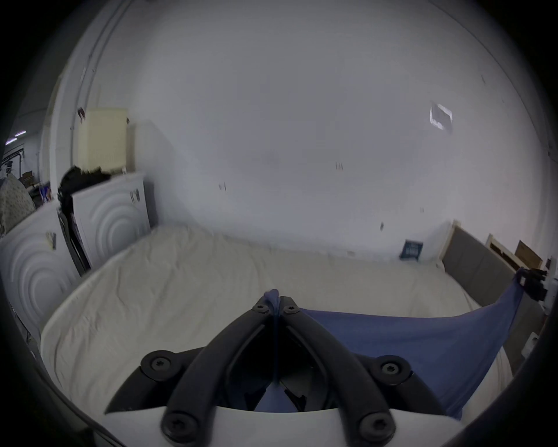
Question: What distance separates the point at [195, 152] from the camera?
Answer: 87.9 cm

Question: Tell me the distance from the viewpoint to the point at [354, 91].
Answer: 62.6 cm

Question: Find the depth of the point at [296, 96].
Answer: 68.9 cm

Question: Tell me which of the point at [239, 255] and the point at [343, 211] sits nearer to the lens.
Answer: the point at [239, 255]

